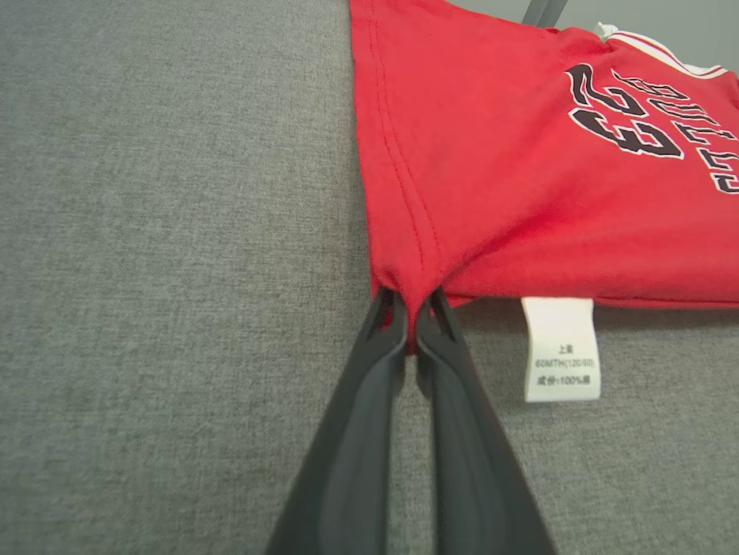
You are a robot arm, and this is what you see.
how far away is the spot at pixel (215,159) from the camera in this shot
[centimetres] Just the number. 15.7
Between the spot at pixel (202,189) and the spot at pixel (6,318), what's closest to the camera? spot at pixel (6,318)
Measure the straight-line distance from the spot at pixel (41,319) to the spot at pixel (329,240). [centimetres] Just the number. 9.3
